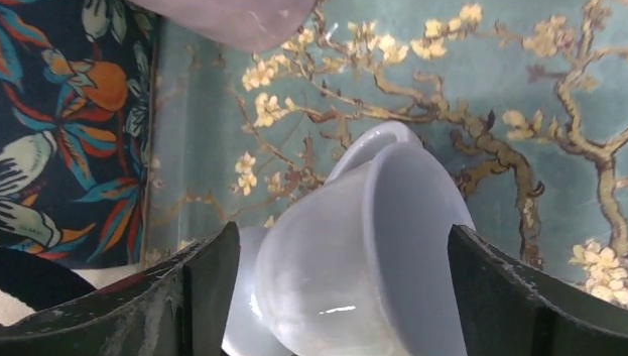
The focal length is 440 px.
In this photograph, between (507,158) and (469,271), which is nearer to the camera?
(469,271)

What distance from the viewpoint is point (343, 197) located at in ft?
0.474

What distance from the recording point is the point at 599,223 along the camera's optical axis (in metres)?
0.164

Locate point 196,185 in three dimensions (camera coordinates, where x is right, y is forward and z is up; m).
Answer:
(-0.075, 0.289, -0.004)

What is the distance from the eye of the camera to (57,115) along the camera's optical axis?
0.706ft

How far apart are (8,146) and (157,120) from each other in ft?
0.321

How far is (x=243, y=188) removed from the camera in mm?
266

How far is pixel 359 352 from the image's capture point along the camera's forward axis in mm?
132

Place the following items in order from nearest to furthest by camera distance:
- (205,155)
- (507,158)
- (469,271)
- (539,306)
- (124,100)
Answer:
(539,306)
(469,271)
(507,158)
(124,100)
(205,155)

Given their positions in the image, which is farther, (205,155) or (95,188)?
(205,155)

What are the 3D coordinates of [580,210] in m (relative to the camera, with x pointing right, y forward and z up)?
(0.109, 0.168, -0.013)

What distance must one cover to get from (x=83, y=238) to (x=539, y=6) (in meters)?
0.251

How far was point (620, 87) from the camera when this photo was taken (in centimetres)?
16.1

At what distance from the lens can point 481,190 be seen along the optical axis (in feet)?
0.621

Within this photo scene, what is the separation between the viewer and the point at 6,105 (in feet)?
0.642

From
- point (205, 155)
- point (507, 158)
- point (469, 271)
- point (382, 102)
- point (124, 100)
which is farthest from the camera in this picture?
point (205, 155)

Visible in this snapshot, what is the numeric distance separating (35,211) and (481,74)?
21.9 cm

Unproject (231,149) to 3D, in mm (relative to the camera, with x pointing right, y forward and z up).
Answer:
(-50, 273, 17)

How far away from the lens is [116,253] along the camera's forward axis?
26.2cm

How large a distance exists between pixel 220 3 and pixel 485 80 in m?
0.128

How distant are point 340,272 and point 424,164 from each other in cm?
5.2

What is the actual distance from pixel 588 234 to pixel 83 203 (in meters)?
0.239

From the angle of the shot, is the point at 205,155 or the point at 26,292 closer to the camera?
the point at 26,292
